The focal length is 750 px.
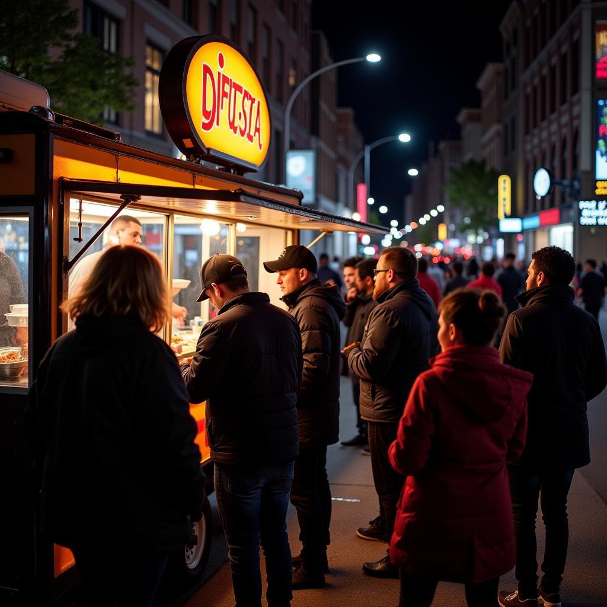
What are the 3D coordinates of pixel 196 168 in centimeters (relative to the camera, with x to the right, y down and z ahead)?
(-83, -105, 580)

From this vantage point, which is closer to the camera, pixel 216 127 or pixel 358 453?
pixel 216 127

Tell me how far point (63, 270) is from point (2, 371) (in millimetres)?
868

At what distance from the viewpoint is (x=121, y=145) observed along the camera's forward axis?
4.69 meters

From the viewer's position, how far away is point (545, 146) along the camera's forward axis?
44.8 meters

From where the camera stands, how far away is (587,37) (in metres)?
36.1

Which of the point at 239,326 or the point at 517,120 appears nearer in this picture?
the point at 239,326

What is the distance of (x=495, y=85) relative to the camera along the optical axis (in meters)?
66.2

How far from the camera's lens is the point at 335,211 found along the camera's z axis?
198ft

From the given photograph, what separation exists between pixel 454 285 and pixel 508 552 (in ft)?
39.9

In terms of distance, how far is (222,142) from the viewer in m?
6.94

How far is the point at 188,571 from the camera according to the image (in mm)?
4906

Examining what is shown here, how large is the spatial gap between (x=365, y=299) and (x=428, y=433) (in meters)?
5.44

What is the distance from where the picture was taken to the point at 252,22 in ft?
98.7

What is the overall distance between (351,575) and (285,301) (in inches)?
77.2

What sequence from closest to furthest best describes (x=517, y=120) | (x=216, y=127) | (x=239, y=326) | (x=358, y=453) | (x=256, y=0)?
(x=239, y=326) → (x=216, y=127) → (x=358, y=453) → (x=256, y=0) → (x=517, y=120)

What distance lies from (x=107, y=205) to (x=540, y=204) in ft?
143

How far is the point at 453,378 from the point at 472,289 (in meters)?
0.48

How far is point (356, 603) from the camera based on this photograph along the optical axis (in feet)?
15.6

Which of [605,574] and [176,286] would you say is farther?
[176,286]

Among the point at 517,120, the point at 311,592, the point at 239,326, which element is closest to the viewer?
the point at 239,326

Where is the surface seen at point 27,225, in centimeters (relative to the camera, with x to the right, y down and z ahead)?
(-161, -45, 434)

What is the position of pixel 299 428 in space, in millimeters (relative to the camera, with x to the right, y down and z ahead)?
(-26, 834, 4957)
